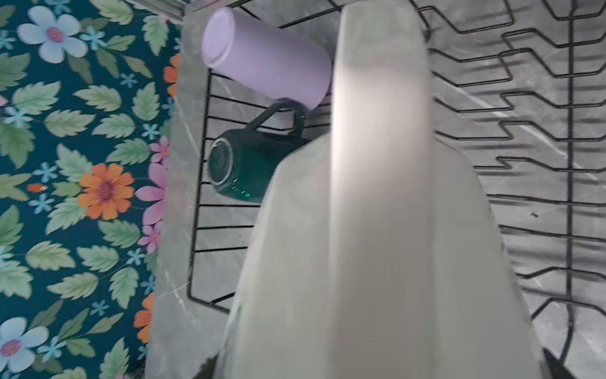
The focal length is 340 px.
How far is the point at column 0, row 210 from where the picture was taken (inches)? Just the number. 27.2
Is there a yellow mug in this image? no
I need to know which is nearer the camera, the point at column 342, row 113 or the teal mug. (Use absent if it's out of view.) point at column 342, row 113
